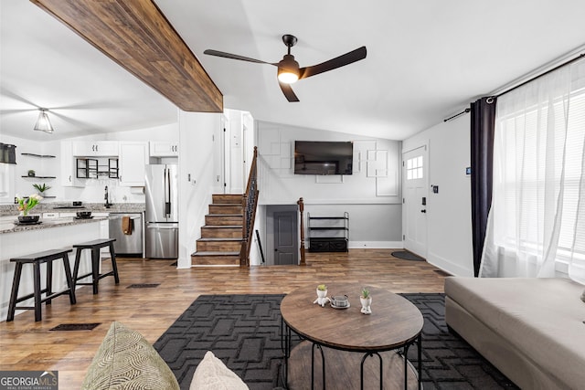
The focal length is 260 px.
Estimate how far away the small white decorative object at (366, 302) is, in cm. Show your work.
Opposite edges: (365, 287), (365, 314)
Actual span ≈ 18.4 cm
Apparent span = 314 − 287 = 27 px
Distance from the camera = focal length × actual span ÷ apparent span = 260 × 18.4 ÷ 27 = 177.2 cm
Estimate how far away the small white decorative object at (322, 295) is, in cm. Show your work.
Opposite edges: (321, 284), (321, 306)
Actual span ≈ 16.3 cm
Apparent span = 306 − 284 = 22 px
Distance from the camera = focal length × actual span ÷ apparent span = 260 × 16.3 ÷ 22 = 192.6 cm
